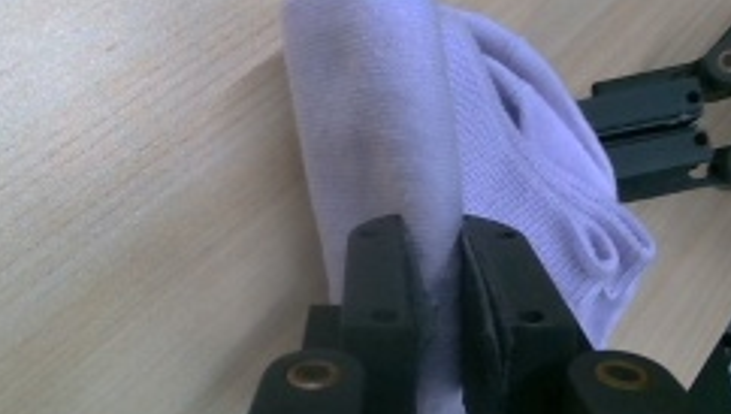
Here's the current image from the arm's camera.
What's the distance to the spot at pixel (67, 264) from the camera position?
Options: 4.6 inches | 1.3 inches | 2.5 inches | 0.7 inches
4.6 inches
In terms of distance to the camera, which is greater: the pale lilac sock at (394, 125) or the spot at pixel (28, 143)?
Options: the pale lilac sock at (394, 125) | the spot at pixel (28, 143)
the spot at pixel (28, 143)
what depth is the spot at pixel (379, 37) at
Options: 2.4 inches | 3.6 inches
3.6 inches
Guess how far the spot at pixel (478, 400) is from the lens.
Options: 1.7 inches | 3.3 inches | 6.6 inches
3.3 inches
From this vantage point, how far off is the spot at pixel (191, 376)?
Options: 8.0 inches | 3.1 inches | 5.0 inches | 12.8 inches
5.0 inches
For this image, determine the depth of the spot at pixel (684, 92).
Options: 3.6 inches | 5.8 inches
5.8 inches
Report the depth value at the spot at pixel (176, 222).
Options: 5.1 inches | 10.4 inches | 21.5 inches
5.1 inches
